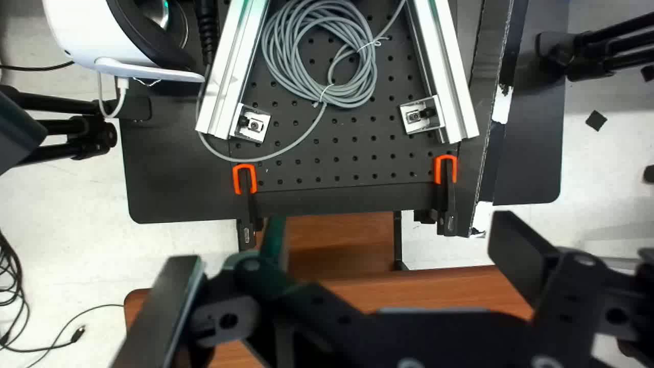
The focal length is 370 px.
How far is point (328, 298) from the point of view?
0.092 metres

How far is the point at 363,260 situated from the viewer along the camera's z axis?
924mm

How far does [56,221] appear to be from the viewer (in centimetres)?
121.4

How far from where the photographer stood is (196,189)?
1.684 feet

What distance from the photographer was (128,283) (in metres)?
1.245

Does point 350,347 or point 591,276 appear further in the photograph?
point 591,276

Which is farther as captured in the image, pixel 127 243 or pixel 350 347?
pixel 127 243

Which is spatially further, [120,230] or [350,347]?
[120,230]

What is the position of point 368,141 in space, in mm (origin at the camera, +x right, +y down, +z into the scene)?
(57, -58, 507)

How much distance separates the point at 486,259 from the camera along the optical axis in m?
1.314

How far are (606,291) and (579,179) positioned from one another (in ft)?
4.757

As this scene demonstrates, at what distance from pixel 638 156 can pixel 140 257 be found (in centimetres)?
173.6

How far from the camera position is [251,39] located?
1.498 feet

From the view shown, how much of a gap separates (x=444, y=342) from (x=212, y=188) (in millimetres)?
467

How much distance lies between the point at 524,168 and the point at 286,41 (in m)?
0.375

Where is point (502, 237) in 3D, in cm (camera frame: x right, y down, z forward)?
(7.1, 2.1, 15.1)

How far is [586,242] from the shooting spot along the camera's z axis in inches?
52.90

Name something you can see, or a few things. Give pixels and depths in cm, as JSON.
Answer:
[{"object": "black board", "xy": [344, 148], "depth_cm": 50.6}]
